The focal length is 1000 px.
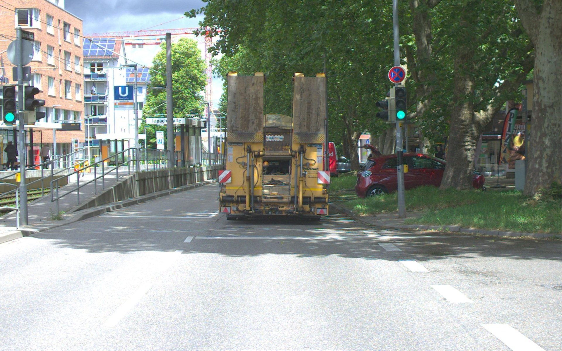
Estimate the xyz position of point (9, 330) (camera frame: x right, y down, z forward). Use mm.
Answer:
(-2395, 1402, 8903)

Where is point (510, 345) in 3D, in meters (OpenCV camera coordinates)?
(1.87, 1.39, 8.12)

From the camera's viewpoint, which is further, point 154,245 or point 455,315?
point 154,245

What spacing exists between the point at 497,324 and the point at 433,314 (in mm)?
795

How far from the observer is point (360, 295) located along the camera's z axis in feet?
36.9

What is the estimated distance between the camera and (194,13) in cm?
2966

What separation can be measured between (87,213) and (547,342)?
59.9 ft

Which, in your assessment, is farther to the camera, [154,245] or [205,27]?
[205,27]

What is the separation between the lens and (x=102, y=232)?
20.6 m

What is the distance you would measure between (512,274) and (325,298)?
3477mm

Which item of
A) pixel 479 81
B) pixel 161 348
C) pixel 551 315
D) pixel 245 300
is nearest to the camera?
pixel 161 348

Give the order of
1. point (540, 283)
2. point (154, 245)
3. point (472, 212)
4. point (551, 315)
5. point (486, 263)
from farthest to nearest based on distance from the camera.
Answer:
point (472, 212) > point (154, 245) > point (486, 263) > point (540, 283) > point (551, 315)

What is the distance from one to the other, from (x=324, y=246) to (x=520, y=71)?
12.7 meters

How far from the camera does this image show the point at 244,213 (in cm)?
2287

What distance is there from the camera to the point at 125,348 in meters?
8.11

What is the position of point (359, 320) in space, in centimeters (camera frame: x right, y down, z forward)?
(75, 139, 949)

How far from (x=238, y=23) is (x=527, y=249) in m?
14.5

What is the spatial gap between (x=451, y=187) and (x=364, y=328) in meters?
19.9

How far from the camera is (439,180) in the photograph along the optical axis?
30723 mm

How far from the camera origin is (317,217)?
75.8ft

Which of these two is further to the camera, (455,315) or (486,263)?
(486,263)

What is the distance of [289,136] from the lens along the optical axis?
1328 inches

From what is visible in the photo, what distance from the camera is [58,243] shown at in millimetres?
17752
